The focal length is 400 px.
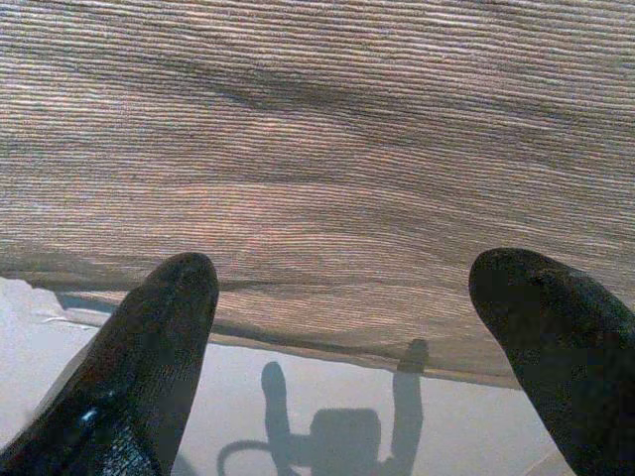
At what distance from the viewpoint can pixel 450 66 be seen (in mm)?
100

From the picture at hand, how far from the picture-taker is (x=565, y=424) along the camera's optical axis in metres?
0.072

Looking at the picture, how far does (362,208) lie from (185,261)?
0.066 metres

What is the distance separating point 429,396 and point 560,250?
13.2cm

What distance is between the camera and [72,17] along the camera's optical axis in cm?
10.0

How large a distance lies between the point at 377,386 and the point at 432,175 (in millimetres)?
152

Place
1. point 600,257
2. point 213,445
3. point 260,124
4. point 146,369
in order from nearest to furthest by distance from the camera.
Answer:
point 146,369, point 260,124, point 600,257, point 213,445

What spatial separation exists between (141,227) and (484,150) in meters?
0.118

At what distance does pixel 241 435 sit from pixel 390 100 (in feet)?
0.922

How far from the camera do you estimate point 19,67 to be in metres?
0.108

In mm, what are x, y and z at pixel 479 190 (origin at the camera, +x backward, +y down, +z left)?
(-124, -13, -51)

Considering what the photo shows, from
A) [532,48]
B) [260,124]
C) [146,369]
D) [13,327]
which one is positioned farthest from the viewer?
[13,327]

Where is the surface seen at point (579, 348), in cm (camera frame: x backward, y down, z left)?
(-6.6, 2.0, -4.4)

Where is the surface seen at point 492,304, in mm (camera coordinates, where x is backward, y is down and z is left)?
(-93, 17, -41)

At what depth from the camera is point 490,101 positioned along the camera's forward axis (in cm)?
10.5

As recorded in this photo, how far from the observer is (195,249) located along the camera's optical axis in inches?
5.92

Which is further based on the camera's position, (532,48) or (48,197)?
(48,197)

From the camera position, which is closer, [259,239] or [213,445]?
[259,239]

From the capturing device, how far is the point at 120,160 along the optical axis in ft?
0.411

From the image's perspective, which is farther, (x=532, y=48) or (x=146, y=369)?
(x=532, y=48)

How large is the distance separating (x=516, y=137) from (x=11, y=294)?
0.255 metres

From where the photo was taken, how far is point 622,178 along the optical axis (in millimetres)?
116

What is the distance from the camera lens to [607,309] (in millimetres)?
66
